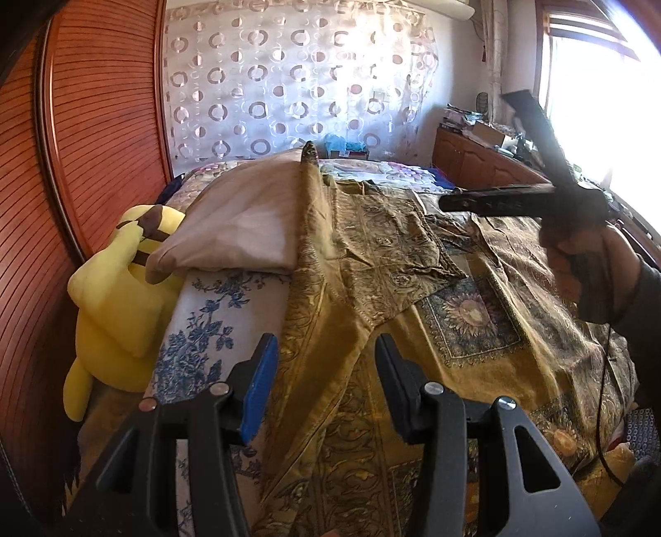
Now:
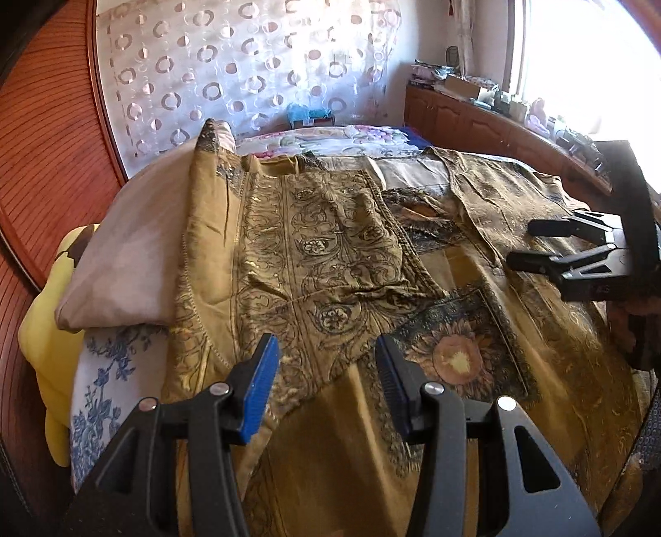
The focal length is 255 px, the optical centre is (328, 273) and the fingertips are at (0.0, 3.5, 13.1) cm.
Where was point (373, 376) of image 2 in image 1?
[426, 312]
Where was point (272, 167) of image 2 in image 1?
[344, 187]
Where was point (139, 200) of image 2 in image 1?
[251, 187]
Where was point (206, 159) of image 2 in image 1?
[314, 170]
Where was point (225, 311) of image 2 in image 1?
[334, 266]
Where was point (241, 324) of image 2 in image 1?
[345, 274]
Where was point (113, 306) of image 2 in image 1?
[241, 251]
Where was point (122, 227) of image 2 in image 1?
[237, 203]
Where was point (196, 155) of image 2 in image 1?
[306, 165]
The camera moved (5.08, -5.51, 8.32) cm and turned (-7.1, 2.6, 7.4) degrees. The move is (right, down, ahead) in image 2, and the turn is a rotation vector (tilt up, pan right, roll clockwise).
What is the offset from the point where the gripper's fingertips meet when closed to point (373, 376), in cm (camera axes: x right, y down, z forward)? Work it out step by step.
Match in image 1: (426, 312)
Lens distortion: small
With the camera's turn undone = (426, 312) rotated by (7.1, -2.6, -7.4) degrees = (414, 268)
Disparity in y = 268 - 376 = -108 px
Pixels from centre = 268 - 273 = -5 px
Depth = (focal length * move down - pixels from centre * move ahead) / disparity = (255 * (-5.51) - (-5) * 8.32) / (-108) = (-1405.05 - (-41.6)) / (-108) = -1363.45 / (-108) = 12.6 cm
Right of the camera: about 2.4 cm
Down from the camera: about 5.5 cm
From the fingertips = (right, down, depth) - fingertips = (2.4, 5.5, 12.6) - (0.0, 3.5, 13.1) = (2.4, 2.0, -0.5) cm
Between the fingers? no
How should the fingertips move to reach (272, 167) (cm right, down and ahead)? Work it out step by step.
Match in image 1: (344, 187)
Lens distortion: too large to triangulate
Depth by eye: about 25.9 cm
Right of the camera: about -6.2 cm
Down from the camera: about -11.7 cm
From the fingertips = (right, down, depth) - fingertips = (-6.2, -11.7, 25.9) - (0.0, 3.5, 13.1) = (-6.2, -15.2, 12.8) cm
Between the fingers? no
